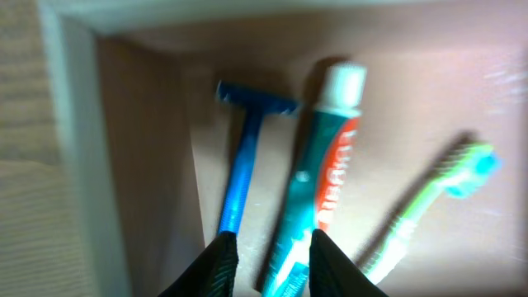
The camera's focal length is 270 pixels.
What's the distance from the claw tips to the green toothbrush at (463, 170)? Answer in a sentence.
Answer: I'd put it at 123 mm.
How would the gripper need to translate, in its own coordinates, for its tips to touch the toothpaste tube? Answer in a sentence.
Answer: The toothpaste tube is 26 mm right, 0 mm up and 42 mm forward.
